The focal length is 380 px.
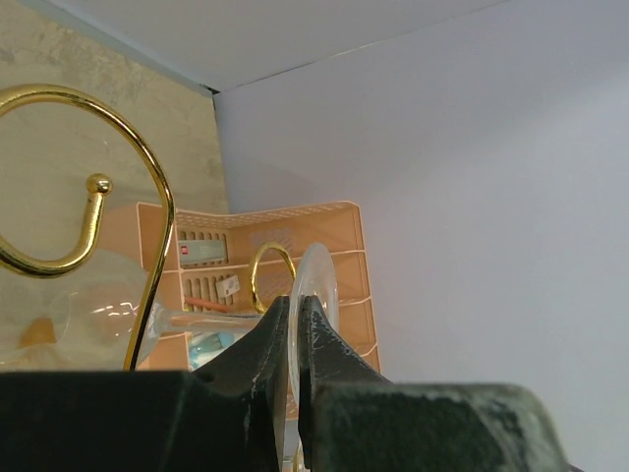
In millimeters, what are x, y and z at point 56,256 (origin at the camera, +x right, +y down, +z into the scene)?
(-299, 19, 430)

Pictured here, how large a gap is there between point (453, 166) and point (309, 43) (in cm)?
34.6

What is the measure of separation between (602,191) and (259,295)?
61.8 cm

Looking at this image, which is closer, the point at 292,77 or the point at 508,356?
the point at 508,356

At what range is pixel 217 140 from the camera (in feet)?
2.583

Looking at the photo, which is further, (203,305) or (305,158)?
(305,158)

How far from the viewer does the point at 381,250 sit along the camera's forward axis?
2.466 feet

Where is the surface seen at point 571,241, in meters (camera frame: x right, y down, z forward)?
(0.433, 0.003, 0.650)

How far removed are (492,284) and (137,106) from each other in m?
0.672

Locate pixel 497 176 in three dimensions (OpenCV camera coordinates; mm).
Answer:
(318, -112, 677)

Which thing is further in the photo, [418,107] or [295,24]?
[418,107]

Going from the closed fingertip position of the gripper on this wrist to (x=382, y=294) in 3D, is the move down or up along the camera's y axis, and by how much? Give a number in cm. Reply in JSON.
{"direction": "down", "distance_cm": 8.4}

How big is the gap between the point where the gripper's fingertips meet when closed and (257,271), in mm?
585

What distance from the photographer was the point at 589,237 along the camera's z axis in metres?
0.641

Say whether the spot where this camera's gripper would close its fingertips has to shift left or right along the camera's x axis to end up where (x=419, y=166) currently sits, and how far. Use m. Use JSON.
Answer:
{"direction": "right", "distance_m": 0.195}

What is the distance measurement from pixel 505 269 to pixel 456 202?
0.493 ft

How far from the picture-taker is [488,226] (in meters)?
0.689

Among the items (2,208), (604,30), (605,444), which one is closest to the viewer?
(2,208)

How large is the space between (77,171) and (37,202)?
6.8 centimetres

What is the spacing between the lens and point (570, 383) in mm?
669

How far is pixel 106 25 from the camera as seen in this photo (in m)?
0.549

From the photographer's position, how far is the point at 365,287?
0.662 m

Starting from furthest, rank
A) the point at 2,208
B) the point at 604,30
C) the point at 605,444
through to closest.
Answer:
the point at 605,444 → the point at 604,30 → the point at 2,208

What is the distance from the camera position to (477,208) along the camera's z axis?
0.692 m

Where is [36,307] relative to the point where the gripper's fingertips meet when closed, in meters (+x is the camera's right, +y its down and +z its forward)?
(-0.290, 0.047, 0.250)

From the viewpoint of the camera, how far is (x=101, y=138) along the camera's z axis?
0.512 meters

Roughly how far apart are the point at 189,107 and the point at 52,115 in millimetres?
287
